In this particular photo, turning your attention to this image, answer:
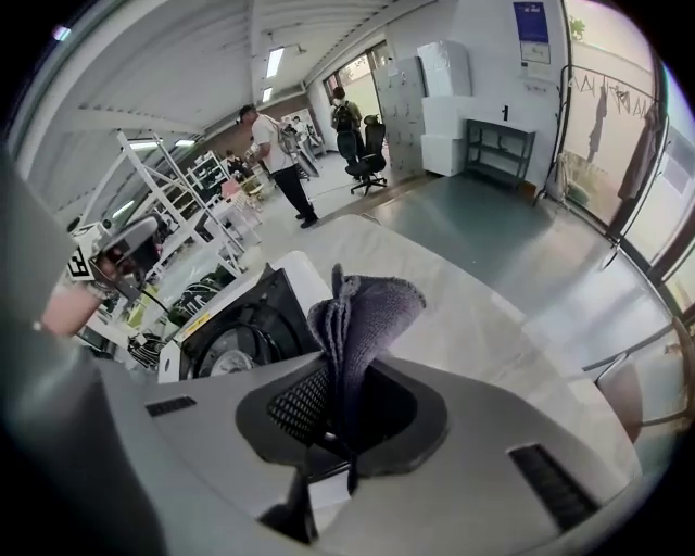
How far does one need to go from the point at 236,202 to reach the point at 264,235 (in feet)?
2.309

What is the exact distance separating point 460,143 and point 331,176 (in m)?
2.693

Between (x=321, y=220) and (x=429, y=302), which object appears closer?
(x=429, y=302)

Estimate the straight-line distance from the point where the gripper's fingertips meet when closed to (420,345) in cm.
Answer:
12.6

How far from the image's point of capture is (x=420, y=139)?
173.3 centimetres

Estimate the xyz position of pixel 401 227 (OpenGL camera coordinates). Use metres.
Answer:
(0.462, 0.409, -1.391)

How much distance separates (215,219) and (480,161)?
3.201 metres

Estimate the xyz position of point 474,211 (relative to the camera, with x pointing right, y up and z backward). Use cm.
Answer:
(115.0, 57.6, -125.1)

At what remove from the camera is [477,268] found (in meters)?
0.947

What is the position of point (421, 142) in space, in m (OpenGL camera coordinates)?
(0.951, 1.707, -1.712)

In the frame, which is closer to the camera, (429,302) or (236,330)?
(236,330)

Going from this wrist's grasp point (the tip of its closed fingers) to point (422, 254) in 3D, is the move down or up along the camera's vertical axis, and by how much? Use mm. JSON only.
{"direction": "up", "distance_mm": 85}

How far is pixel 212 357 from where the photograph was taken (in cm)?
15.0

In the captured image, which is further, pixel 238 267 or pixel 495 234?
pixel 238 267

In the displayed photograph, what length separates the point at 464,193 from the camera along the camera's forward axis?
1.432 meters

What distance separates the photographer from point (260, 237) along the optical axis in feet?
8.465

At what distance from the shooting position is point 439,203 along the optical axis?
1.447 m

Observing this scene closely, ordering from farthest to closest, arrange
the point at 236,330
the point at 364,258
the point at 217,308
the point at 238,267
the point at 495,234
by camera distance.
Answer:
the point at 238,267, the point at 495,234, the point at 364,258, the point at 217,308, the point at 236,330

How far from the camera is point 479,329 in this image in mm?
171

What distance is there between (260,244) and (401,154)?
8.793ft

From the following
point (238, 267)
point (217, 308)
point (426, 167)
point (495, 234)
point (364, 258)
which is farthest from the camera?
point (426, 167)

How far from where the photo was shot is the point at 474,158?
1.506m

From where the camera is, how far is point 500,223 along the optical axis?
1084 millimetres

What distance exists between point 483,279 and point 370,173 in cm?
203.2

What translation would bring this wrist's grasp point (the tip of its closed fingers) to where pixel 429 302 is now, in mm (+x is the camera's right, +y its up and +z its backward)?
(116, 14, -103)

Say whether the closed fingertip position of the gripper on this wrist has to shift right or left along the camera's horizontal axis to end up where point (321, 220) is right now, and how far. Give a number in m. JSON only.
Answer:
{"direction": "left", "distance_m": 0.370}

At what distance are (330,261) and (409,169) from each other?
2.761 m
